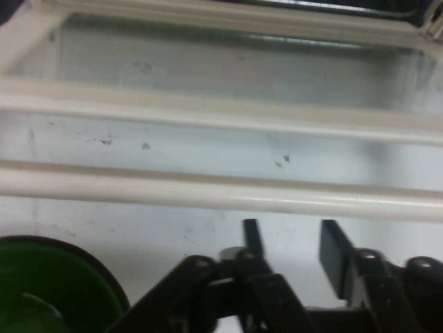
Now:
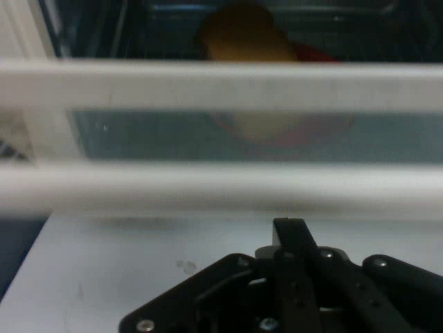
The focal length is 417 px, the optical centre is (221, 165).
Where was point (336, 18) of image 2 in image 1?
out of view
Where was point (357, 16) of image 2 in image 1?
out of view
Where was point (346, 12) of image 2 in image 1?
out of view
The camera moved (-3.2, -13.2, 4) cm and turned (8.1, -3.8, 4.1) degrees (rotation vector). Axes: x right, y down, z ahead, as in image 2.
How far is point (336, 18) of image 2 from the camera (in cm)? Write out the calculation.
Match in image 1: out of view, so can't triangulate
Depth ≈ 65.4 cm
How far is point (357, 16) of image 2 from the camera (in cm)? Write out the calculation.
Match in image 1: out of view, so can't triangulate
Depth ≈ 65.5 cm
